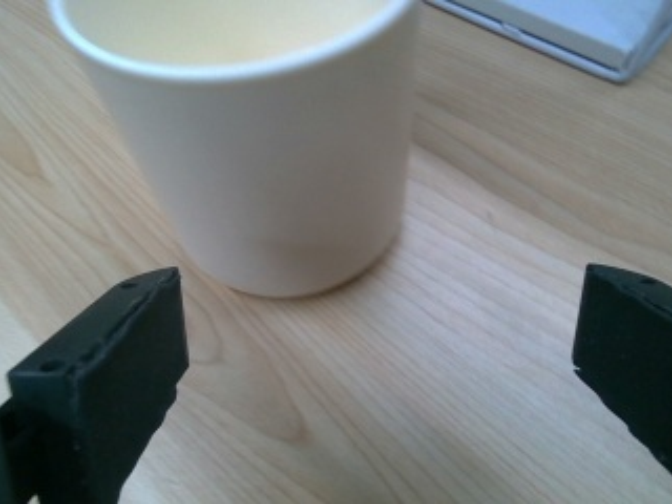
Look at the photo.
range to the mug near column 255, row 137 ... 9.1cm
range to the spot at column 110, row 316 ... 7.2cm
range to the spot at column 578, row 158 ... 18.4cm
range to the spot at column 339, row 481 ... 12.7cm
